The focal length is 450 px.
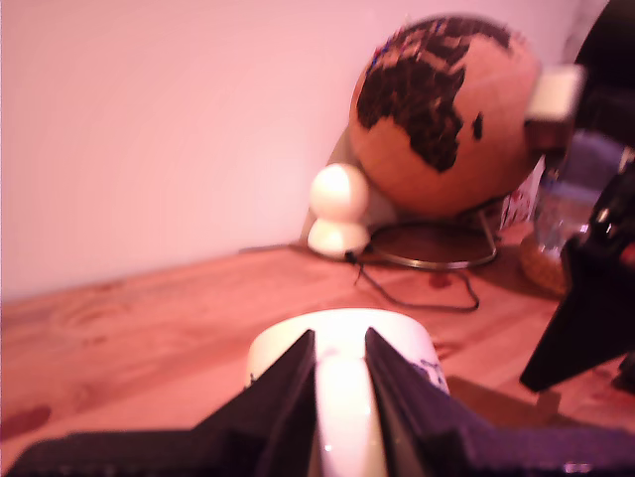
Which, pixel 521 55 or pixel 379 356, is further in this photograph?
pixel 521 55

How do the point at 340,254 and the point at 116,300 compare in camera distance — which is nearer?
the point at 116,300

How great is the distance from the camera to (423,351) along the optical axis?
0.436ft

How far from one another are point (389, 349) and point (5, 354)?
1.261 ft

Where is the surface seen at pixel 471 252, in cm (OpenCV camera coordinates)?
(19.1, 0.7, 59.9)

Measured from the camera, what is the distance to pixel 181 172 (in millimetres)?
521

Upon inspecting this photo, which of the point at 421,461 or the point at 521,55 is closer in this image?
the point at 421,461

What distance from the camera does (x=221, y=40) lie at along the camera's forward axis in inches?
19.54

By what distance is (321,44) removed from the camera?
556 mm

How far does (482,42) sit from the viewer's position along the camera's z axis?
0.47 metres

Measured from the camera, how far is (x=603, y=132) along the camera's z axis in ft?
0.79

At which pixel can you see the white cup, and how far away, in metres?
(341, 416), 0.104 metres

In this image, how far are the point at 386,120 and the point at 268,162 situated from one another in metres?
0.16

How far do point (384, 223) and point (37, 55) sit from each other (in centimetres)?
48.4

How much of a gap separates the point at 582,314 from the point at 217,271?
0.40 m

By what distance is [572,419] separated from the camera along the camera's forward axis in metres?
0.31

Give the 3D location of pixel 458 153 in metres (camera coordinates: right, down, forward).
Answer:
(0.139, -0.101, 0.480)

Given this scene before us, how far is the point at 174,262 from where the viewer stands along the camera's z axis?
550 mm
